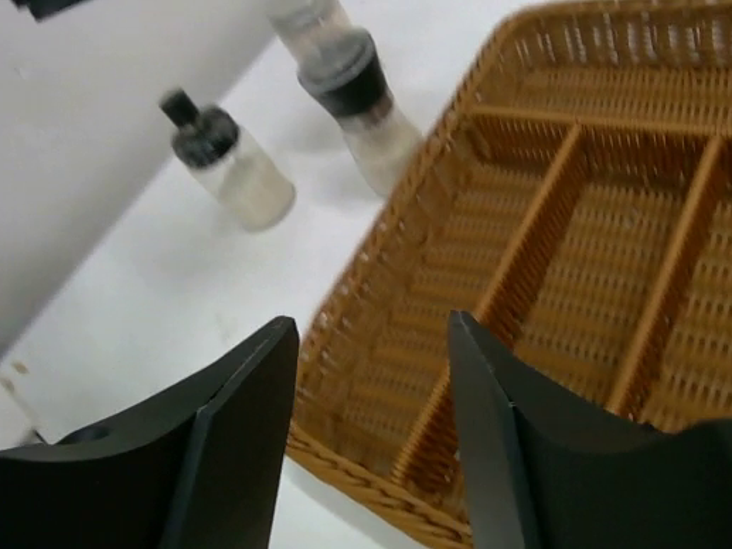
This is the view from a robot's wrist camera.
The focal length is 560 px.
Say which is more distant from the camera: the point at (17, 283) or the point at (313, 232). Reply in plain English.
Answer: Of the point at (17, 283) and the point at (313, 232), the one sitting further away is the point at (17, 283).
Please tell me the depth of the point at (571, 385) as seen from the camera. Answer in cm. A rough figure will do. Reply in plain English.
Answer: The camera's distance to the point at (571, 385) comes out to 32 cm.
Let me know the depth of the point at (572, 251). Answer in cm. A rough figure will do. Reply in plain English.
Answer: The point at (572, 251) is at a depth of 37 cm.
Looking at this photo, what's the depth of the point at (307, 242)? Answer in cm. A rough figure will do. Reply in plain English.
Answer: In camera coordinates, the point at (307, 242) has a depth of 51 cm.
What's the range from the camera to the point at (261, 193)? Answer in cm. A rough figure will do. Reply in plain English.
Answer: The point at (261, 193) has a depth from the camera of 52 cm.
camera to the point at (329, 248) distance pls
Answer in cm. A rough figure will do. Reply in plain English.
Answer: Relative to the camera, the point at (329, 248) sits at a depth of 49 cm.
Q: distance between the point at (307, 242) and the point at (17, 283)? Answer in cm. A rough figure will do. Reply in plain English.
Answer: Between the point at (307, 242) and the point at (17, 283), the distance is 40 cm.
